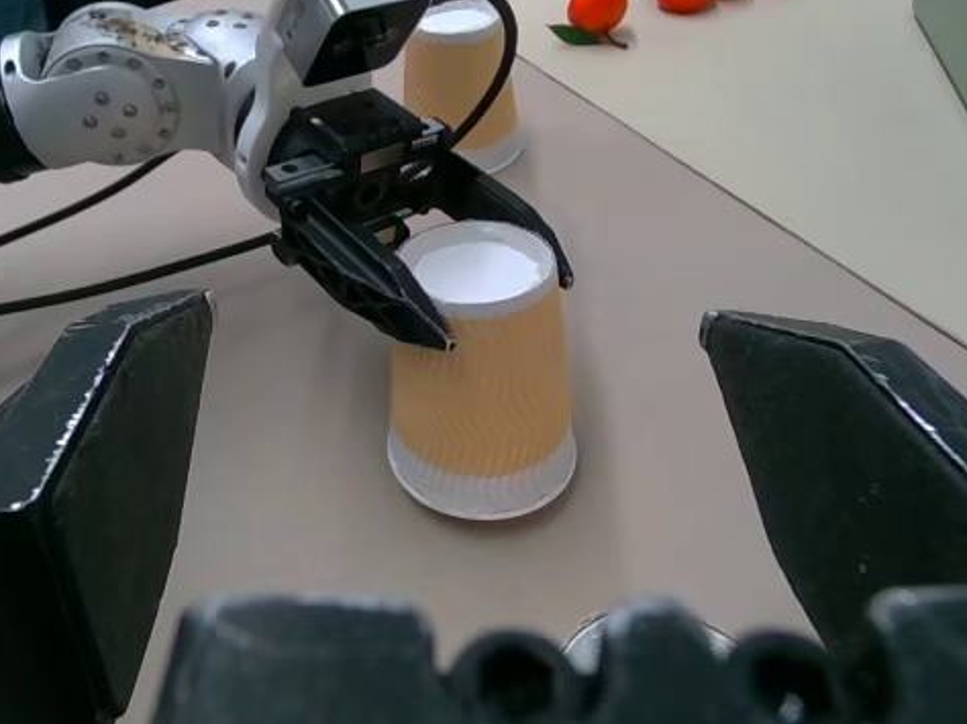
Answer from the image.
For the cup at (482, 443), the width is 2.4 inches.
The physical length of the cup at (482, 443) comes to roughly 4.1 inches.
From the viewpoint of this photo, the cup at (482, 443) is 10.7 inches away.
